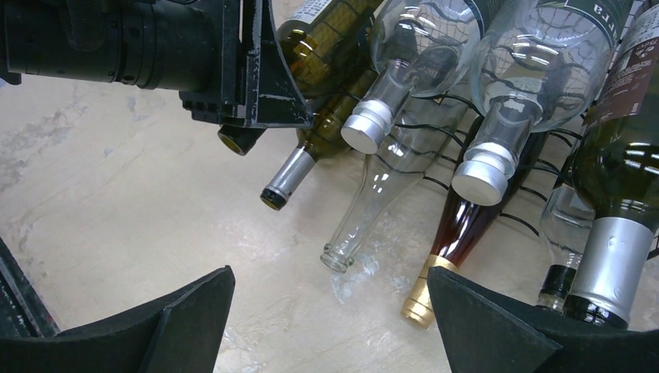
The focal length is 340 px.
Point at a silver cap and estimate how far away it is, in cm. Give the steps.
Position in the image: (367, 127)
Edge pixels: (353, 148), (383, 102)
Span in pixels = √((383 - 353)² + (148 - 102)²) = 55 px
Real span ≈ 4.2 cm
Depth = focal length · real span / span in pixels = 340 · 4.2 / 55 = 26.0 cm
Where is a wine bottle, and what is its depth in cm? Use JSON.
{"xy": [468, 219], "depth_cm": 31.6}
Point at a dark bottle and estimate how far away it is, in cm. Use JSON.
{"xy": [321, 144], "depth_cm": 37.8}
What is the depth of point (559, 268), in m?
0.28
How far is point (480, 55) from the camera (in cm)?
26.5
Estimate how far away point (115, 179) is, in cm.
48.4
